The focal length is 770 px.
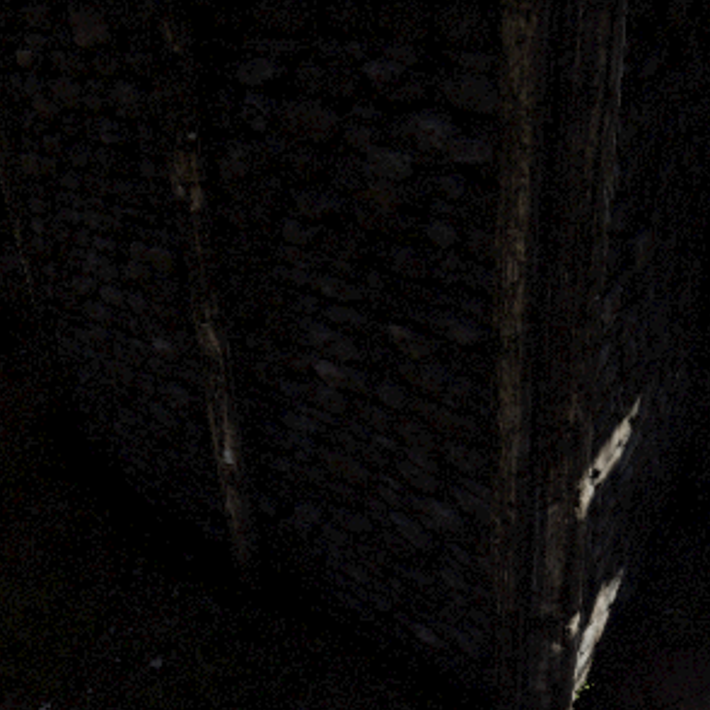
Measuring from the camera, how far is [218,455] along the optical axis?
20.5 feet

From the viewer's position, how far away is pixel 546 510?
4543mm

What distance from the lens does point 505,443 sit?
4.41m

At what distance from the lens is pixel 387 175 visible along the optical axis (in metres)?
4.05

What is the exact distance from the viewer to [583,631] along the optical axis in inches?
216

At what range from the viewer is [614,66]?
334 cm
